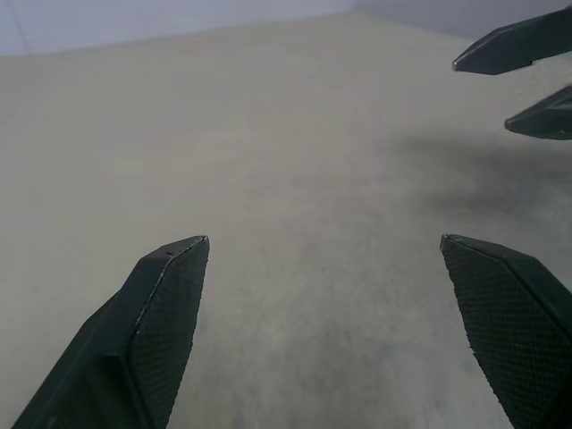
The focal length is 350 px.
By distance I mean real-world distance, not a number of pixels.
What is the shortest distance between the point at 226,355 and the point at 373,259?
88 millimetres

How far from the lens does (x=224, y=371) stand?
0.14 metres

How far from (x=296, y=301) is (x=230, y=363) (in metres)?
0.04

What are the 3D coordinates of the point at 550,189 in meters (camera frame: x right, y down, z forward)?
(0.176, -0.018, 0.231)

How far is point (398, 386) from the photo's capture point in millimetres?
134

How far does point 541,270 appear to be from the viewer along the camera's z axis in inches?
2.80

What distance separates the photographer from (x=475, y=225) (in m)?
0.20

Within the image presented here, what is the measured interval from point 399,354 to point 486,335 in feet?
0.23

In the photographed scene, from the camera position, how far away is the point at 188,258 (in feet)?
0.29

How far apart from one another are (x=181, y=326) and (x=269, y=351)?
0.07m

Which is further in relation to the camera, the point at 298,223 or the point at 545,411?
the point at 298,223

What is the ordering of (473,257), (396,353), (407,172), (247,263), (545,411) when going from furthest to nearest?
(407,172), (247,263), (396,353), (473,257), (545,411)

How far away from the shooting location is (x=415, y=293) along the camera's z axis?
16.7cm

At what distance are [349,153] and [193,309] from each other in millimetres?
209

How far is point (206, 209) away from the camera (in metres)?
0.22

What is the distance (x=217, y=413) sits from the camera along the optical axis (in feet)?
0.41

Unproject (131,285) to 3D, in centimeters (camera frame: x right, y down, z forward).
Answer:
(-3.0, 1.4, 6.9)

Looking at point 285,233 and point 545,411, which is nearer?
point 545,411

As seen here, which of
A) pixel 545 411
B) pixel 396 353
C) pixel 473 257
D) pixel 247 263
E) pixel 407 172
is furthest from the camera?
pixel 407 172

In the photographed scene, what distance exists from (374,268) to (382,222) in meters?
0.04

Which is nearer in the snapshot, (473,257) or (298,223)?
(473,257)

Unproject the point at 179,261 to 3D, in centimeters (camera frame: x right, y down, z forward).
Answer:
(-2.5, 1.0, 8.1)

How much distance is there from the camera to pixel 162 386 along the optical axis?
0.225 feet
